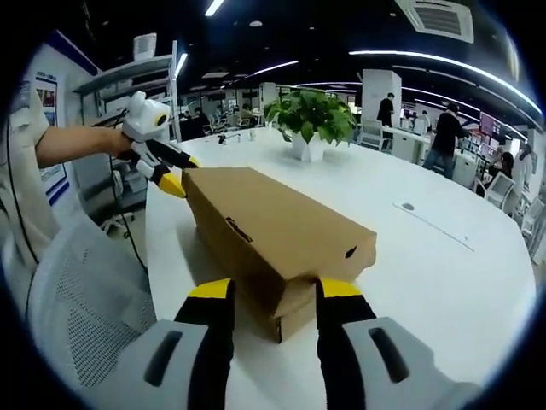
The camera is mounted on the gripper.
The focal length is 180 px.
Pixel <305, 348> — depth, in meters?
Approximately 0.155 meters
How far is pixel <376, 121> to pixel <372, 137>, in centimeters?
Approximately 30.7 centimeters
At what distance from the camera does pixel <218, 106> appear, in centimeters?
Approximately 575.4 centimeters
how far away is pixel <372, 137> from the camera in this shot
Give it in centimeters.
Approximately 277.0 centimeters
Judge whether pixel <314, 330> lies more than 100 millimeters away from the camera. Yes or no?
Yes
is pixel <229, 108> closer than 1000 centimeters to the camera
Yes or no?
Yes
